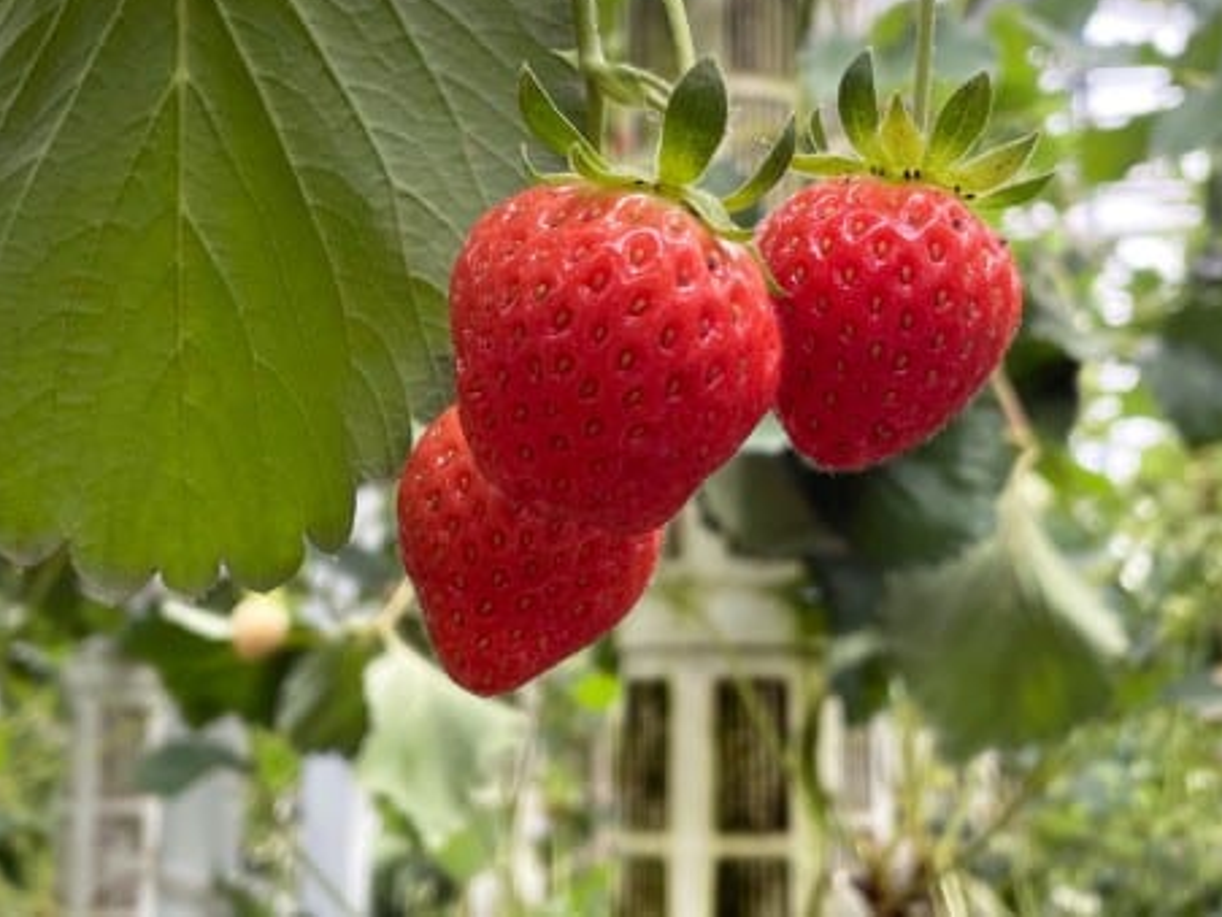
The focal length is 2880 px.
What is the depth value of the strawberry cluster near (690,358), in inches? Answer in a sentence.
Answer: Looking through the camera, the strawberry cluster near (690,358) is about 12.6 in away.
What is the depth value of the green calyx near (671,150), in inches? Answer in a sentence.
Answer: Looking through the camera, the green calyx near (671,150) is about 13.0 in away.
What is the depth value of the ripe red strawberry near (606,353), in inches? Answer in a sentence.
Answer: Looking through the camera, the ripe red strawberry near (606,353) is about 12.8 in away.
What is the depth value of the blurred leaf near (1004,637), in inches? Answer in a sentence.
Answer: Looking through the camera, the blurred leaf near (1004,637) is about 31.1 in away.
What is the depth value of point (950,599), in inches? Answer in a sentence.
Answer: Looking through the camera, point (950,599) is about 31.3 in away.
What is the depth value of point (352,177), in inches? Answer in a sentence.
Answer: Looking through the camera, point (352,177) is about 13.5 in away.
